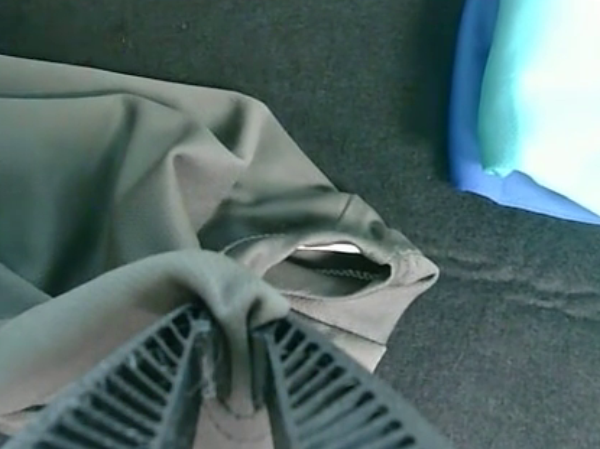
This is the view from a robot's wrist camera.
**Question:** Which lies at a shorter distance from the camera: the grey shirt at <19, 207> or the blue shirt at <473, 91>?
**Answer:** grey shirt

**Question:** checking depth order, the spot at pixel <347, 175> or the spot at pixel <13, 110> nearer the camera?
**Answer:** spot at pixel <13, 110>

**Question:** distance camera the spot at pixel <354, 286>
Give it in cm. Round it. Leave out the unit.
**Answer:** 22

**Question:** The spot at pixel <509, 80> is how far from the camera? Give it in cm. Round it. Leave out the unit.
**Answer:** 22

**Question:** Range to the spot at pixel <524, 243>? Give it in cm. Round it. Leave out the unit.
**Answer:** 26

